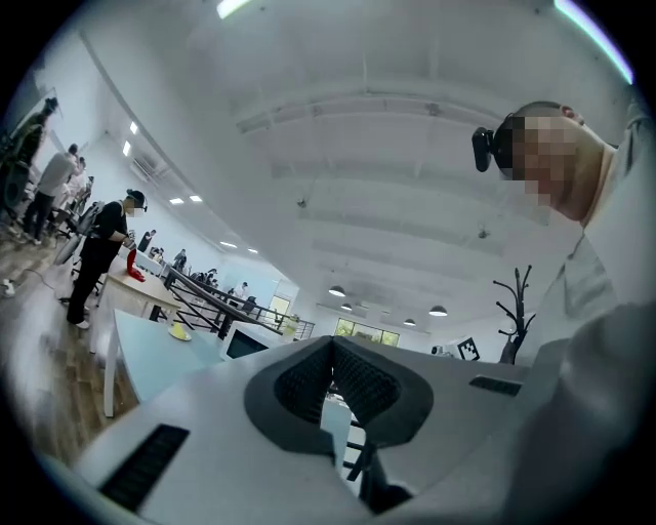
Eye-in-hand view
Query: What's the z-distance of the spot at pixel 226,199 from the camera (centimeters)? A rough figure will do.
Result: 222
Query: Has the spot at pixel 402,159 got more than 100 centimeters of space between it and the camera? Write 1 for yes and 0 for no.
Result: 1
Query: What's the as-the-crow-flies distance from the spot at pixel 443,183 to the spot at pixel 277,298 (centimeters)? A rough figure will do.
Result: 606
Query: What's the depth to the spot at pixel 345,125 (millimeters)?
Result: 1771
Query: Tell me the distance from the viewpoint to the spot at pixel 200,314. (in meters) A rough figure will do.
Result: 1.27
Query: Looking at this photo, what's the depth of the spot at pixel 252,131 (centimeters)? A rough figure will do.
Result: 192
